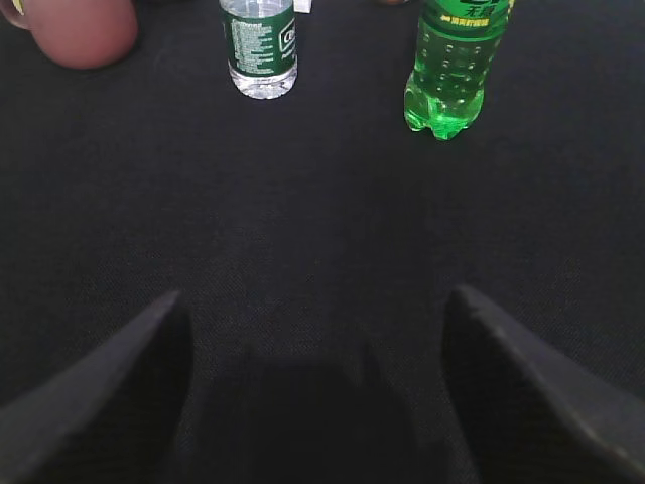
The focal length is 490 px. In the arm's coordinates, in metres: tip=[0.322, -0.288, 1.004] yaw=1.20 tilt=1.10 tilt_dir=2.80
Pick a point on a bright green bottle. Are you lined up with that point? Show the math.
Bright green bottle: pixel (456, 63)
Where the gripper would land if it went straight down: (329, 460)
Offset right in the picture: about 0.080 m
Offset up in the picture: about 0.195 m
Picture right, in the arm's axes = (cos(yaw), sin(yaw)) = (cos(1.20), sin(1.20)) = (0.362, 0.932)
Picture up, in the arm's axes = (-sin(yaw), cos(yaw)) = (-0.932, 0.362)
Move = offset right * picture right + offset up * picture up = 0.080 * (0.362, 0.932) + 0.195 * (-0.932, 0.362) = (-0.153, 0.145) m
Goal = tip + move = (0.322, -0.288) + (-0.153, 0.145) = (0.169, -0.143) m
Length of the move = sqrt((-0.153)^2 + 0.145^2) = 0.211 m
Lined up (within 0.02 m)? 0.211 >= 0.02, so no
